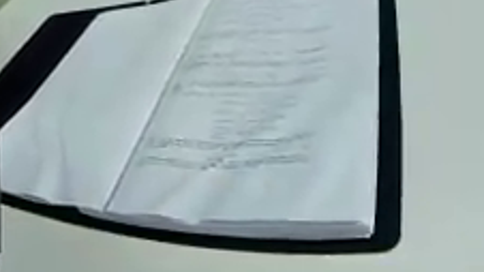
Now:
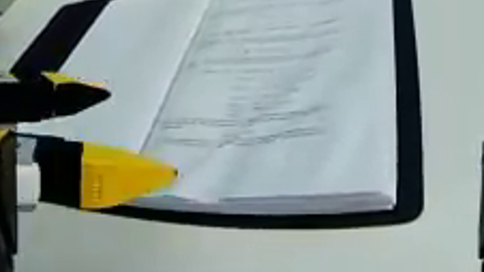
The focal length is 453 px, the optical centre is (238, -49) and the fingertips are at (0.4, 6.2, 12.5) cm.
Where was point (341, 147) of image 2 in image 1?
[323, 176]
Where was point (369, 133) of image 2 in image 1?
[351, 164]
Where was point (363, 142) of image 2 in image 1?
[344, 172]
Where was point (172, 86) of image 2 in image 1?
[157, 107]
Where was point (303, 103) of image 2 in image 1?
[287, 131]
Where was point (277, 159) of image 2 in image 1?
[260, 184]
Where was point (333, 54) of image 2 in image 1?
[318, 83]
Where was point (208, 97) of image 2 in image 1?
[194, 119]
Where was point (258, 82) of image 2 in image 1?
[243, 106]
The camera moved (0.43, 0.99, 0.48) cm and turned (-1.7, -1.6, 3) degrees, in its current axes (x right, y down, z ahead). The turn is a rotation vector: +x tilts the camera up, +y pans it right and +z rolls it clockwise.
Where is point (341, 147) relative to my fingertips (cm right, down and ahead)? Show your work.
Match in image 1: (323, 176)
Lens distortion: too large to triangulate
Depth ≈ 24.6 cm
Right of the camera ≈ 6.1 cm
Down from the camera ≈ 11.6 cm
Offset = (right, down, depth) − fingertips = (6.1, 11.6, 24.6) − (0.4, 6.2, 12.5) = (5.7, 5.4, 12.1) cm
Would the fingertips close on that exact spot? no
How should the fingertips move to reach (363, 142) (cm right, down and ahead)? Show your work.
Match in image 1: (344, 172)
Lens distortion: too large to triangulate
Depth ≈ 24.5 cm
Right of the camera ≈ 7.4 cm
Down from the camera ≈ 11.3 cm
Offset = (right, down, depth) − fingertips = (7.4, 11.3, 24.5) − (0.4, 6.2, 12.5) = (7.0, 5.1, 12.0) cm
Would the fingertips close on that exact spot? no
